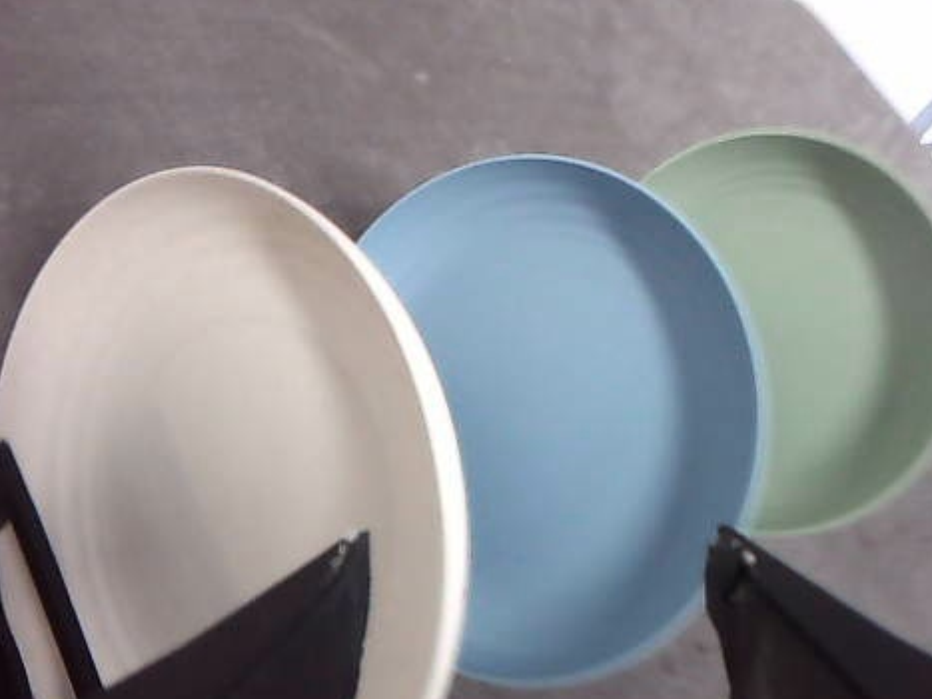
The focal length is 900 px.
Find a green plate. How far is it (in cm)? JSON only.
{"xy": [827, 324], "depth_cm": 45.3}
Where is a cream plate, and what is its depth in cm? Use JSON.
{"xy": [210, 476], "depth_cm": 29.7}
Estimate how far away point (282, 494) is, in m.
0.282
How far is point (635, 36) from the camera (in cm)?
79.5
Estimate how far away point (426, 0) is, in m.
0.680
